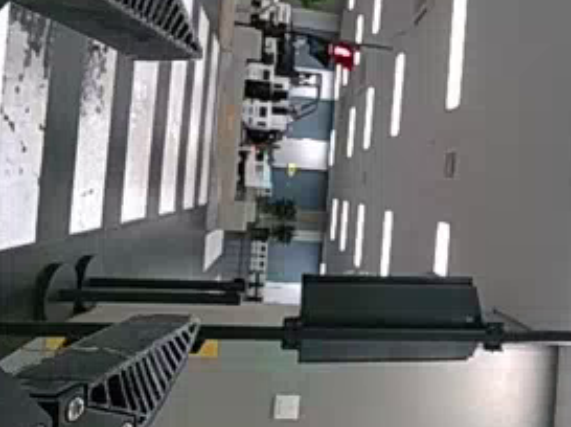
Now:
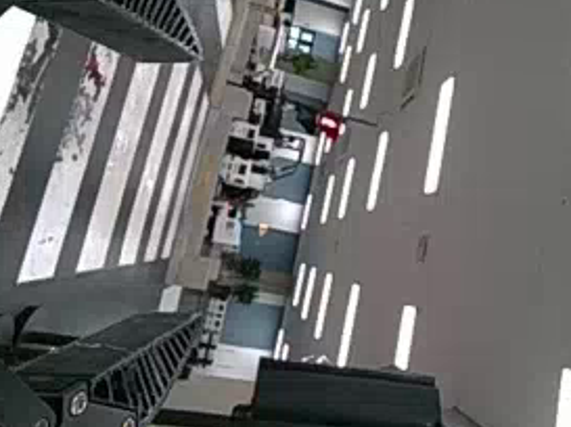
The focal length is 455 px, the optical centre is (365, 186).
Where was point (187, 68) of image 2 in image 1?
[191, 13]
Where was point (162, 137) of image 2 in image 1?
[178, 84]
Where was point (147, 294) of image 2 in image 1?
[192, 239]
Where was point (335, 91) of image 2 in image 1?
[345, 18]
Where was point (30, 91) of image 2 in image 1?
[41, 45]
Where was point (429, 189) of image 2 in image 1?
[452, 104]
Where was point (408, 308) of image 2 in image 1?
[442, 225]
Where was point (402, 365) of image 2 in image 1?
[440, 273]
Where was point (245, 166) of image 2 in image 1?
[265, 108]
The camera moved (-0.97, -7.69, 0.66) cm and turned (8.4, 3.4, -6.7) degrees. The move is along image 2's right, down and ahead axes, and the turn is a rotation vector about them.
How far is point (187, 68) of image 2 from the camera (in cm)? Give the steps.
Same point in image 1: (191, 13)
Lens distortion: small
With the camera's turn undone = (191, 13) rotated by (-8.4, -3.4, 6.7) degrees = (186, 63)
Shift in y = 63 − 68 = -5 px, too small to triangulate
Depth by eye ≈ 457.5 cm
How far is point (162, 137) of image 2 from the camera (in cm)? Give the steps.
Same point in image 1: (178, 84)
Lens distortion: small
With the camera's turn undone = (178, 84) rotated by (-8.4, -3.4, 6.7) degrees = (160, 128)
Shift in y = 128 − 137 = -9 px, too small to triangulate
Depth by eye ≈ 416.7 cm
